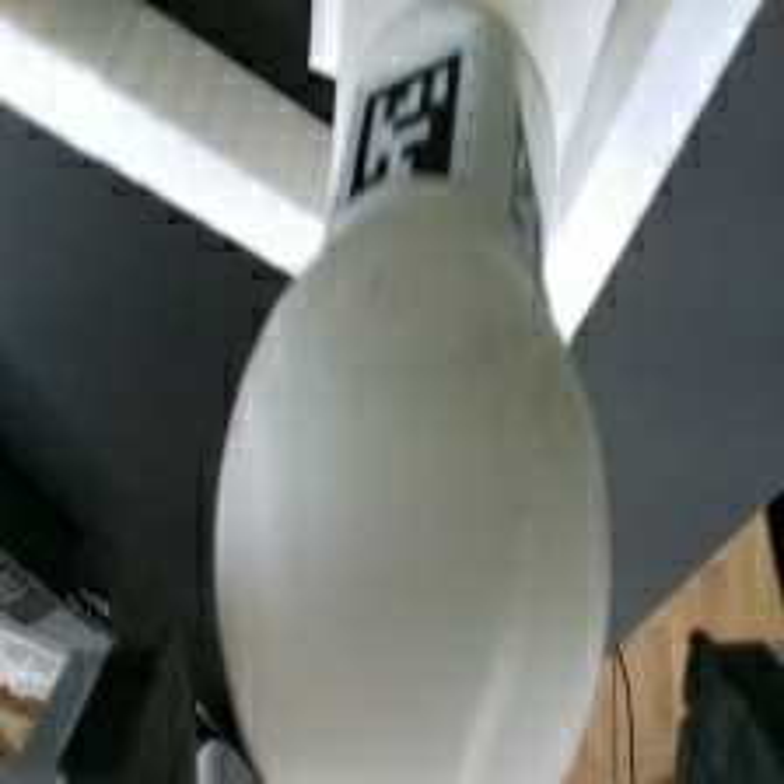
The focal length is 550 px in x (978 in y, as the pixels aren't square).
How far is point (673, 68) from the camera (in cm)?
15.3
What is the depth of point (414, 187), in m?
0.080
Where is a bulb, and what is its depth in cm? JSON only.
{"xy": [404, 456], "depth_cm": 6.7}
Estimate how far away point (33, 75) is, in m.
0.182
